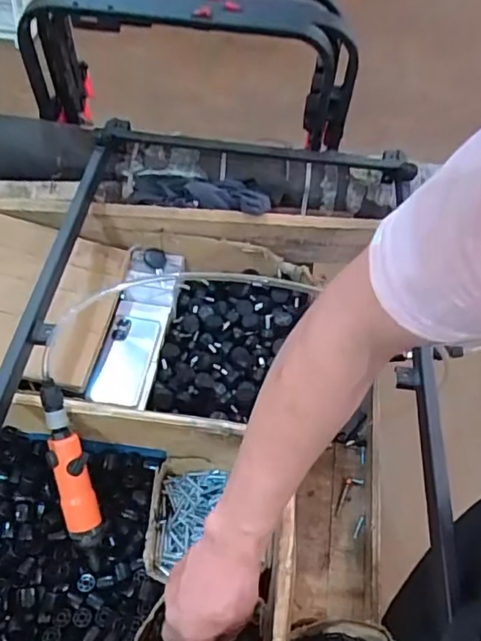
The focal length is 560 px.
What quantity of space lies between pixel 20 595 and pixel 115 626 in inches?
4.74

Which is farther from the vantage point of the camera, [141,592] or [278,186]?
[278,186]

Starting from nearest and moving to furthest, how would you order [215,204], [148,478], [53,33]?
[148,478], [215,204], [53,33]

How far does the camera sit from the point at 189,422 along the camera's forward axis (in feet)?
2.098

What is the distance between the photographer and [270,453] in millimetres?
480

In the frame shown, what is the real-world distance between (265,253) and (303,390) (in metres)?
0.468

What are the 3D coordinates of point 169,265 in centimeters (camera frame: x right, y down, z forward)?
(-11.6, -8.7, 91.3)

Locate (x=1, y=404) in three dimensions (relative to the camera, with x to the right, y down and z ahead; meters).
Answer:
(-0.291, 0.103, 0.666)

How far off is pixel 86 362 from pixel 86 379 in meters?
0.027

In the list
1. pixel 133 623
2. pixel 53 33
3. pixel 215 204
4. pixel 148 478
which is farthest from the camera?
pixel 53 33

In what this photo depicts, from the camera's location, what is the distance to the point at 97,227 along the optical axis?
3.036 feet

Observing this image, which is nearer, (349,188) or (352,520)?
(352,520)

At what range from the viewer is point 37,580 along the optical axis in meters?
0.632

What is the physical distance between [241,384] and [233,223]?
0.268 m

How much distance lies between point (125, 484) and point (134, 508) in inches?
1.30

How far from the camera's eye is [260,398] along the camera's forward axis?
0.482m

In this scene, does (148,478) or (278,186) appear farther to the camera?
(278,186)

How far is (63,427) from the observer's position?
64.1 centimetres

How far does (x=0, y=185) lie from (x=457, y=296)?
915mm

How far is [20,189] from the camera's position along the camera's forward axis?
102.5cm

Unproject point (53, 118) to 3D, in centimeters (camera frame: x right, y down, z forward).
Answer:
(-35.3, -37.9, 109.7)

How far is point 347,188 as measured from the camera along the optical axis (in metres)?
0.945

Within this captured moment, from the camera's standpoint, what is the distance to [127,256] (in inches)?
35.61
